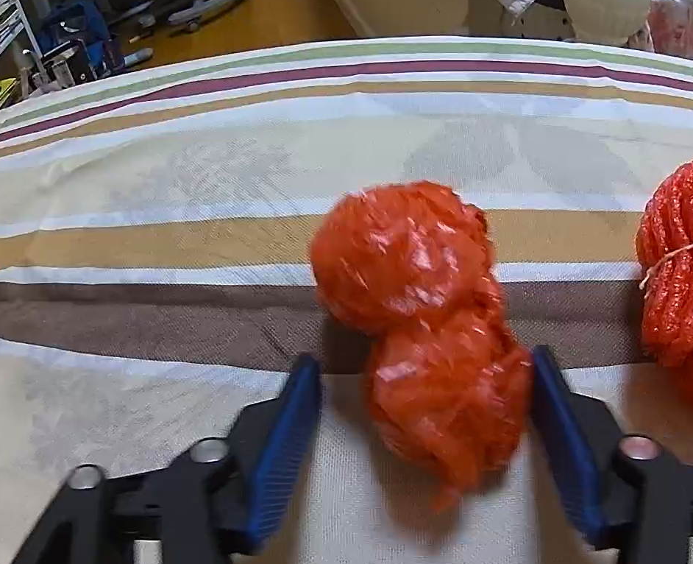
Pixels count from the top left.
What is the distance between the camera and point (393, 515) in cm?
Point (393, 515) sits 10.3 cm from the camera.
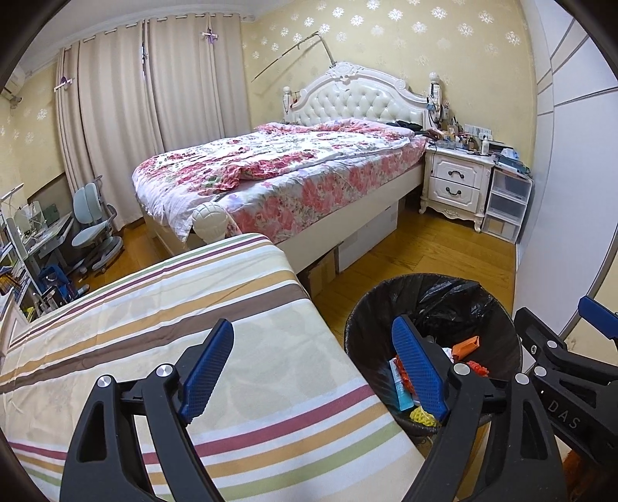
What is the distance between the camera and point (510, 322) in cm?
Point (510, 322) sits 25.5 cm from the camera.
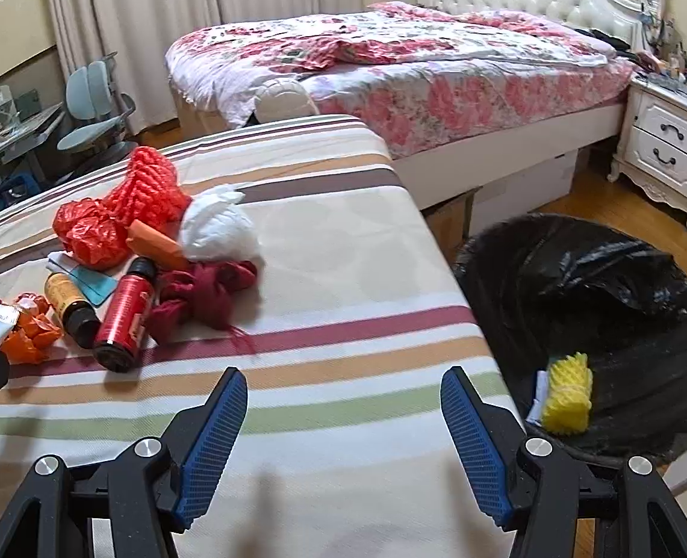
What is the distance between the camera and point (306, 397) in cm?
Point (306, 397) sits 14.8 cm from the camera.
